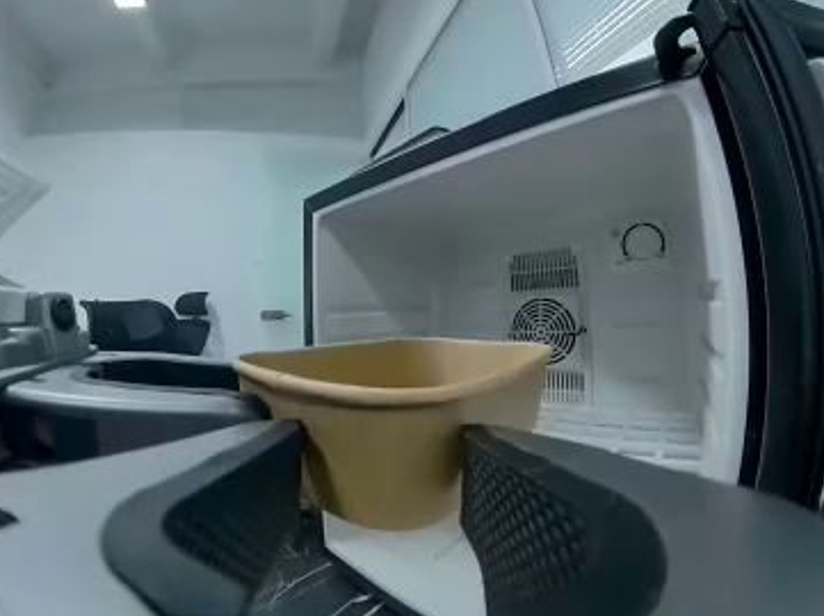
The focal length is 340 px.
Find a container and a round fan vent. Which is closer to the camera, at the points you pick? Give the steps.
Container: at (382, 414), depth ≈ 9.3 cm
Round fan vent: at (539, 320), depth ≈ 39.6 cm
Compare the depths: 9.3 < 39.6
Closer: container
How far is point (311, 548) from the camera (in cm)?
40.5
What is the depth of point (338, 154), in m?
2.77
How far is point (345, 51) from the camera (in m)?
2.83
